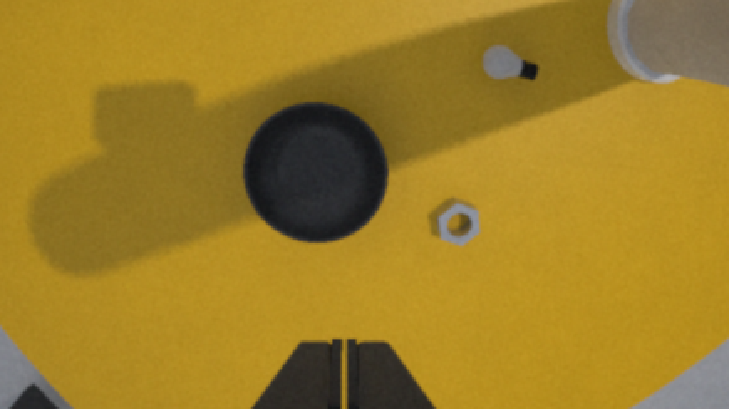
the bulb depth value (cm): 31.7
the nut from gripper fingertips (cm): 30.3
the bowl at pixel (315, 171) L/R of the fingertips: left
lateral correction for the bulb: right
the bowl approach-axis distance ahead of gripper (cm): 28.4
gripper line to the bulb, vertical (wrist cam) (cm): 5.5 up
